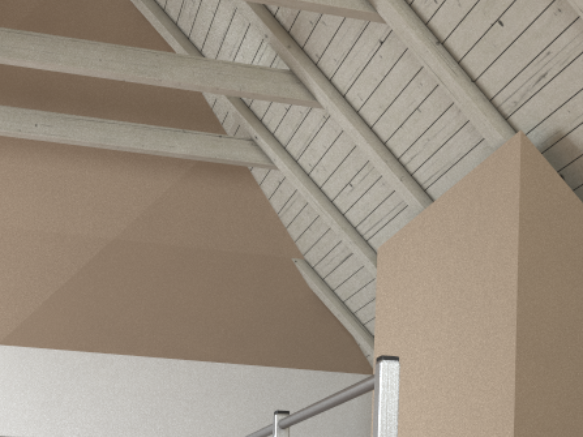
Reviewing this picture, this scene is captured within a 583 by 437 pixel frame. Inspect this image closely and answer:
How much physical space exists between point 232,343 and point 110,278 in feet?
1.88

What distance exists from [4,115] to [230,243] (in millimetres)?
1025

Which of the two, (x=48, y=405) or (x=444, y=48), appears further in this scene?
(x=48, y=405)

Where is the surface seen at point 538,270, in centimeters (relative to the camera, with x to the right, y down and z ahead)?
(59, 12, 277)

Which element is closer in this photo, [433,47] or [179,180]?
[433,47]

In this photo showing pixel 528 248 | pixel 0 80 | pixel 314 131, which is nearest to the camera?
pixel 528 248

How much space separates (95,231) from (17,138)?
0.44 m

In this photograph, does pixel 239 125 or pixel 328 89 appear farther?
pixel 239 125

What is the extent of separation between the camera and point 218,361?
15.7ft

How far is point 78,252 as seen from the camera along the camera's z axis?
14.8ft

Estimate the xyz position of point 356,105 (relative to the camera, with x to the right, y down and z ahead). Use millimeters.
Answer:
(195, -327, 3546)

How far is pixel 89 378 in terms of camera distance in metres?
4.65

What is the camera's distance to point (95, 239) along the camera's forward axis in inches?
178

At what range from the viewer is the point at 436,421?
3.16 metres

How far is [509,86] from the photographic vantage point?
290 cm

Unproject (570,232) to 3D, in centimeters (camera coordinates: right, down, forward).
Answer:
(68, 3, 281)

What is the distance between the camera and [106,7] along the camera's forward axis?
4.23 m

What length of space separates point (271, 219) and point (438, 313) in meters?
1.46

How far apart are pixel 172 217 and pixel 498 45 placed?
199cm

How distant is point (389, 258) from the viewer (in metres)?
3.78

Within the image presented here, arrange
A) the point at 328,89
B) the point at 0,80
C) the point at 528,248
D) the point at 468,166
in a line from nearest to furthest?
the point at 528,248 < the point at 468,166 < the point at 328,89 < the point at 0,80

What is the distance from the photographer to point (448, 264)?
3230mm

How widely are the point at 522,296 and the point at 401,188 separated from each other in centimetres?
90
